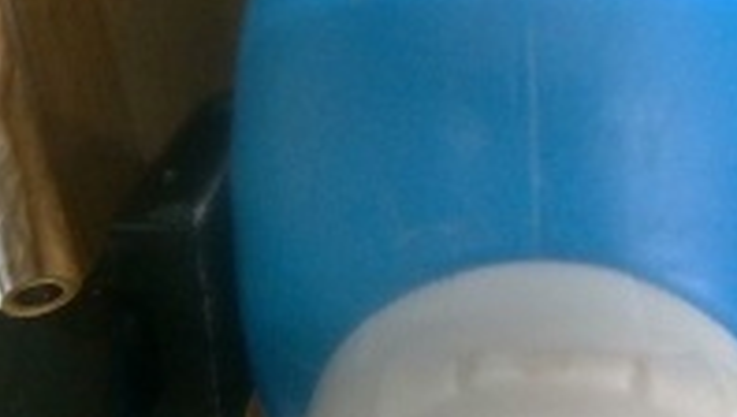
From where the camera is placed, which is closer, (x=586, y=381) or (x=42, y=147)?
(x=586, y=381)

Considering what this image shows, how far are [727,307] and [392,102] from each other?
33 millimetres

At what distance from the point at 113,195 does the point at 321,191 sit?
0.073ft

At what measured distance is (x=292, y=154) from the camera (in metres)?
0.074

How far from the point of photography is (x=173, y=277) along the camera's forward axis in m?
0.078

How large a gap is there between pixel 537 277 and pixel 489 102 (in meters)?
0.015

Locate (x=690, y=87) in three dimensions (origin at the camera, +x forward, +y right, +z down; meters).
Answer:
(0.066, 0.027, -0.010)

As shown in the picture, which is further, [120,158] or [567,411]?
[120,158]

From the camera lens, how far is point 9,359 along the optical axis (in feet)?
0.228

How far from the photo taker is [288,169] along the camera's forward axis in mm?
74

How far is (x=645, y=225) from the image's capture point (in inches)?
2.60

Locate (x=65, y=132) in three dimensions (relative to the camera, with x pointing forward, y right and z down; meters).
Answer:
(0.087, -0.032, -0.008)

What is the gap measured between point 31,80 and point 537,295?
0.055 m

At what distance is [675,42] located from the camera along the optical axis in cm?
6.5

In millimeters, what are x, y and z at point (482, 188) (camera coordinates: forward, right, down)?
(68, 10, -2)

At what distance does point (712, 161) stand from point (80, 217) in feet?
0.184

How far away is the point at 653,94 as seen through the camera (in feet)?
0.215

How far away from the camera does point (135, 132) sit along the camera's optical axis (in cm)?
8.4

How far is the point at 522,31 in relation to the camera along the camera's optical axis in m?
0.066

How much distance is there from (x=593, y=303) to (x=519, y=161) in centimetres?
1.3
